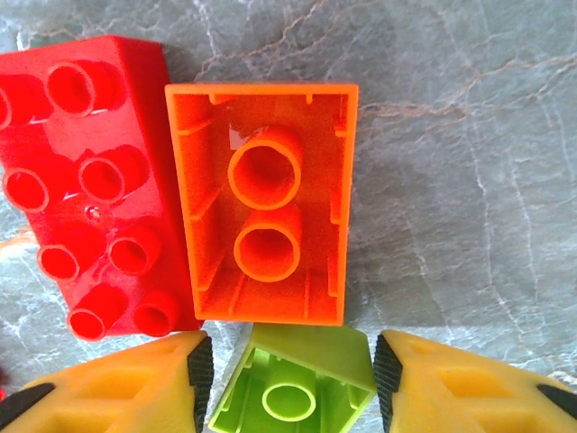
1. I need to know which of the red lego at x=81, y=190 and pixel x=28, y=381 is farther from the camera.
pixel x=28, y=381
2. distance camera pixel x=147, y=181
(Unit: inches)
2.7 inches
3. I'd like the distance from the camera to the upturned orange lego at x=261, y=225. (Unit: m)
0.067 metres
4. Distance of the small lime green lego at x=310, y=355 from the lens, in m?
0.080 metres
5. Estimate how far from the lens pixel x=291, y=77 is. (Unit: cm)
7.8 centimetres
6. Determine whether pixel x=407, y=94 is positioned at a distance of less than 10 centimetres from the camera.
yes
